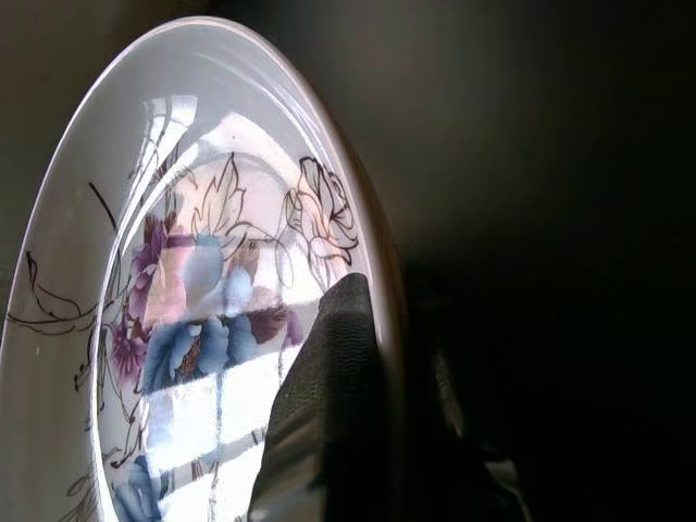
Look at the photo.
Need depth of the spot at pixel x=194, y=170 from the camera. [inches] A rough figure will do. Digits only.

6

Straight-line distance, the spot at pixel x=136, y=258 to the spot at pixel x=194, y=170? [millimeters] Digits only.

53

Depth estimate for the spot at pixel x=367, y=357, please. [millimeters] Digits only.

67

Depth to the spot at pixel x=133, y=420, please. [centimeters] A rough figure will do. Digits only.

17

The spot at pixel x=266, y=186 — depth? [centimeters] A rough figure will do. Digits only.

13

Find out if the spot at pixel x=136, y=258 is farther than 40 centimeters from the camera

No

